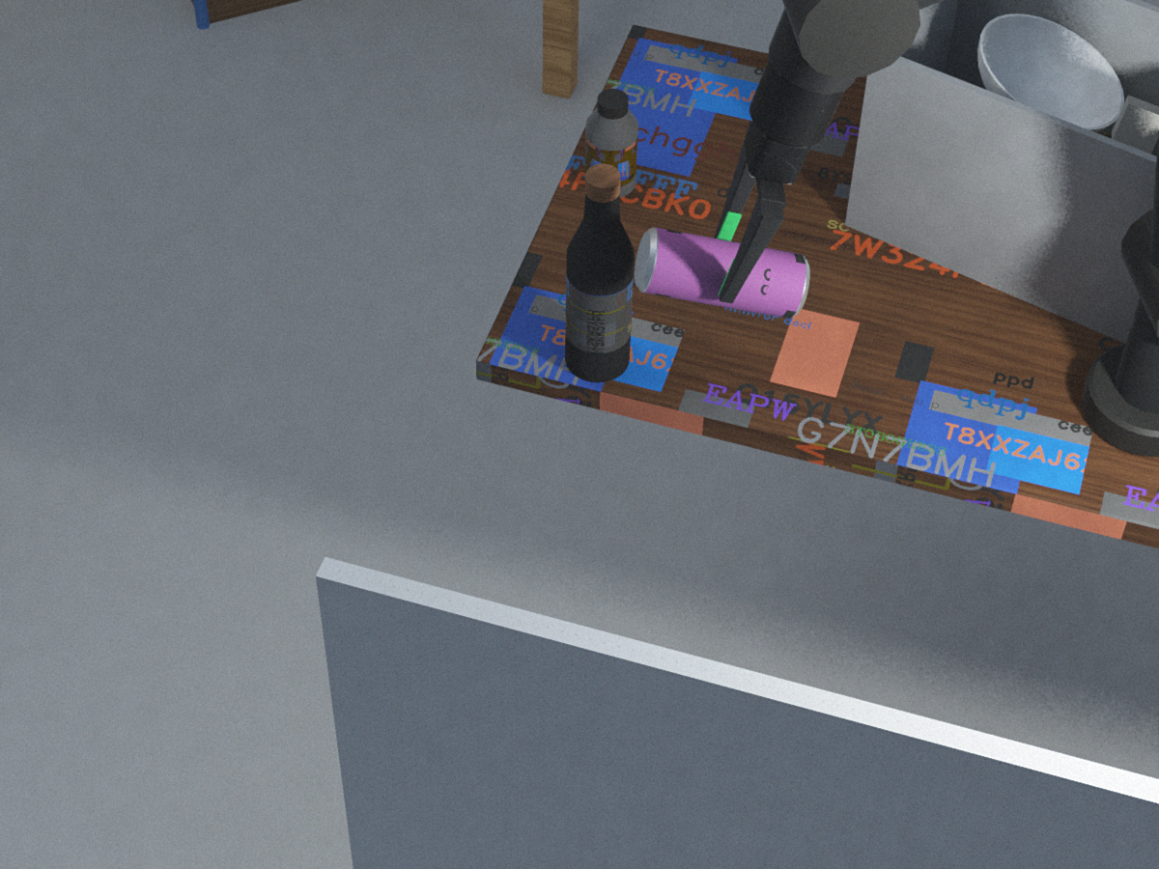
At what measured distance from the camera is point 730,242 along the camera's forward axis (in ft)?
5.812

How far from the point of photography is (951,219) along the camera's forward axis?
208.2 cm

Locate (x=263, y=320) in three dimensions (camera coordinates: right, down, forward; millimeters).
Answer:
(-466, -169, 3250)

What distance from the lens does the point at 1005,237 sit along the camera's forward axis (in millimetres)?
2060

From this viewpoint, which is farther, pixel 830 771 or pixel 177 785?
pixel 177 785

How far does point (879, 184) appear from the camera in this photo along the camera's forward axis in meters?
2.103

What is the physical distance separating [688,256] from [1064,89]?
54.0 cm

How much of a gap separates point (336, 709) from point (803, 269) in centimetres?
54.8

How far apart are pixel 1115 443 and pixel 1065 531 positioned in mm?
1062

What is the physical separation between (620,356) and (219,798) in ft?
3.311

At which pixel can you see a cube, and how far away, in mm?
(1137, 125), 1977 mm

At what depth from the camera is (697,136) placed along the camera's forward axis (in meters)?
2.244

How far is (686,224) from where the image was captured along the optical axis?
216.2cm

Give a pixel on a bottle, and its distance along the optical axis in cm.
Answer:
[613,137], 212.4 cm

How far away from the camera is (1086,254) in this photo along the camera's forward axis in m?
2.020

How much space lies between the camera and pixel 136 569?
295.3 cm

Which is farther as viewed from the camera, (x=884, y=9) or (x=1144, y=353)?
(x=1144, y=353)

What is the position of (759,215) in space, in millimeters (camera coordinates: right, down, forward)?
(136, -166, 1670)

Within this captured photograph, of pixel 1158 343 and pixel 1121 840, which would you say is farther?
pixel 1158 343
